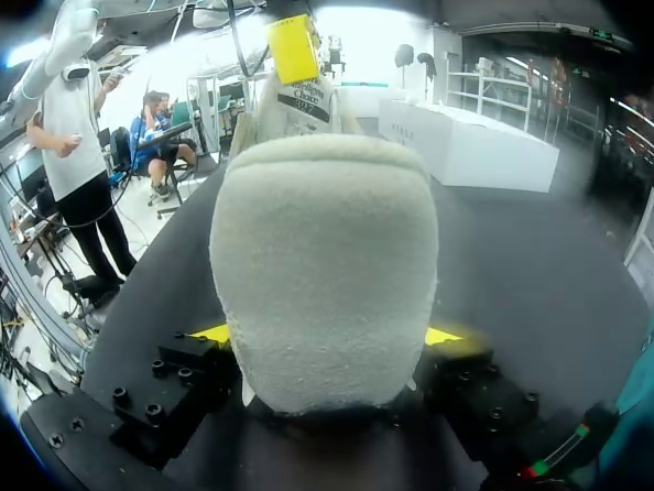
Q1. Ranking point (399, 71) and point (173, 149) by distance from the camera, which comes out farther?
A1. Point (399, 71), by depth.

Q2. Work out how far point (227, 113) is from point (203, 157). (in centimetres)
A2. That's roughly 241 cm.

Q3. Which one is farther, camera-wise: point (373, 381) or point (206, 108)?
A3. Point (206, 108) is farther.

Q4. What's the camera's distance to point (479, 94)? (in centimetres)
A4. The depth is 261 cm.

Q5. Estimate, in the real 3D scene, the distance from point (479, 94) to point (173, 149). (in centimetres)
A5. Close to 443 cm.

Q6. Determine whether point (227, 113) or point (203, 157) is closer to the camera.
A6. Looks like point (203, 157).

Q7. Not the pixel distance, the real one: how far is point (206, 108) from point (399, 71)? (in centimetres)
A7. I'd say 359 cm.

